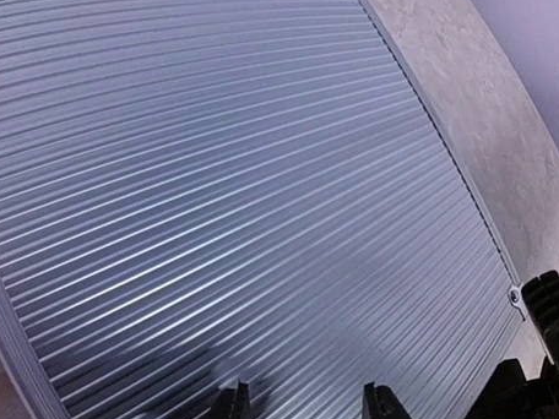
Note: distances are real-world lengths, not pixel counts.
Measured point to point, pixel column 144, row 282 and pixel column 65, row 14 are 84mm apart.
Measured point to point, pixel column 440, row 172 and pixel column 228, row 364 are 129mm apart.
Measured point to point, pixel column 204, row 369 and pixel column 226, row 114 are 77mm apart.
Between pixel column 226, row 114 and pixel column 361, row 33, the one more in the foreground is pixel column 226, row 114.
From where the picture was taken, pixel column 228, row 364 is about 109mm away.
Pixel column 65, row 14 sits 113mm from the camera.
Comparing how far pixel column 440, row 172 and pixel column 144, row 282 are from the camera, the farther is pixel column 440, row 172.
